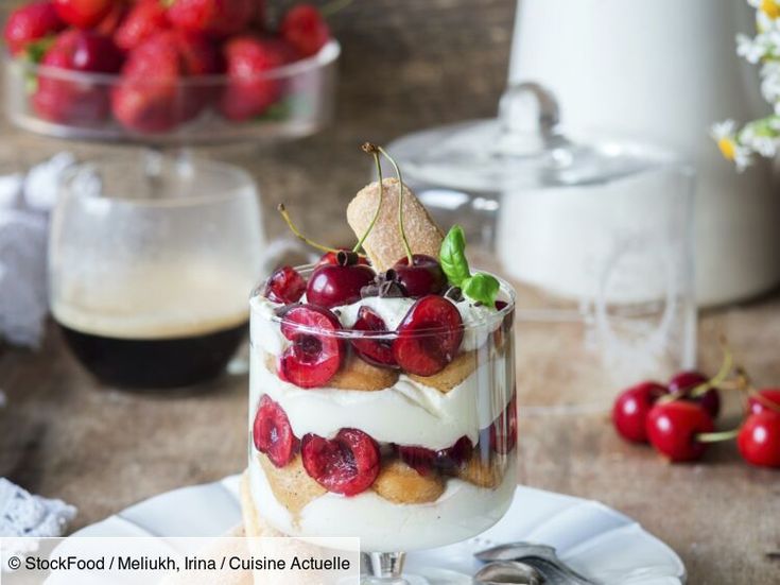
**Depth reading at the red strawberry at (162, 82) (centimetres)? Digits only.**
83.2

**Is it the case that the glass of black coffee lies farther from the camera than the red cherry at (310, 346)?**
Yes.

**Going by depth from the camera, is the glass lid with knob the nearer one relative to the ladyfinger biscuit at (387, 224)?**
No.

